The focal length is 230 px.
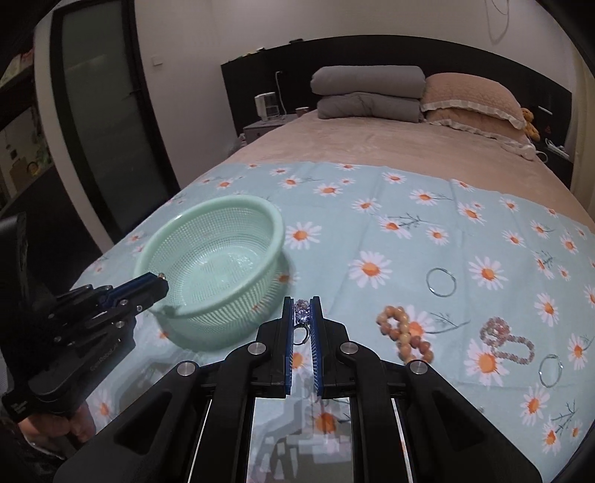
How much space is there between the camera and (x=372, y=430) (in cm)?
4.0

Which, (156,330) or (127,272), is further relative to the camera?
(127,272)

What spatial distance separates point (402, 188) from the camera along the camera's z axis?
43.6 cm

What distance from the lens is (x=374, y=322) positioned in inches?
9.17

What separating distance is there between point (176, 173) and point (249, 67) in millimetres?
1138

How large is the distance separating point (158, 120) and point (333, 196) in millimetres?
1647

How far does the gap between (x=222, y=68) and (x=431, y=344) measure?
2.451 m

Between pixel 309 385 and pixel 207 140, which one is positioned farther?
pixel 207 140

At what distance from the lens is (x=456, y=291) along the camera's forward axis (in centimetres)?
23.7

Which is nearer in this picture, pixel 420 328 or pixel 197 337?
pixel 420 328

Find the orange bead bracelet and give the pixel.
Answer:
(404, 334)

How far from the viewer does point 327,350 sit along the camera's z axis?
76 mm

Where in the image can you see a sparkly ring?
(302,318)

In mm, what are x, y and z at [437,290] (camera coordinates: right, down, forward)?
(176, 55, 245)

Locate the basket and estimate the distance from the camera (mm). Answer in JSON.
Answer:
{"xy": [212, 260], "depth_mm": 349}

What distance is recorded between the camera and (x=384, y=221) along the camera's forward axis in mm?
359

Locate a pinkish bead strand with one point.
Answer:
(508, 340)

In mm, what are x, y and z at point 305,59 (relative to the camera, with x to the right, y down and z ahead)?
(65, -1434, 1308)

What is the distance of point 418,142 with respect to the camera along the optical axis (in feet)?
2.298

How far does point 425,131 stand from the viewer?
0.836m

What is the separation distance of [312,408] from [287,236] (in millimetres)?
264
